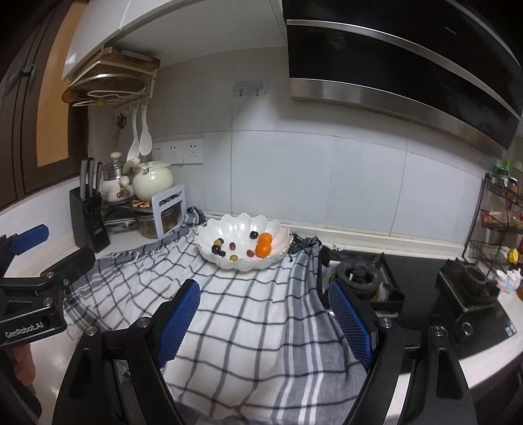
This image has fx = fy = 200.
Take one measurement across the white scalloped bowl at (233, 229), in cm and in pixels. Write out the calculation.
Actual size ~ 27.1 cm
Edge pixels: (195, 236), (289, 247)
Size in pixels = sqrt((289 - 195)**2 + (247 - 236)**2) = 95 px
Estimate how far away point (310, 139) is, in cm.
57.4
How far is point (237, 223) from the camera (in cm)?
68.0
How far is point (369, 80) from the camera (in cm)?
35.7
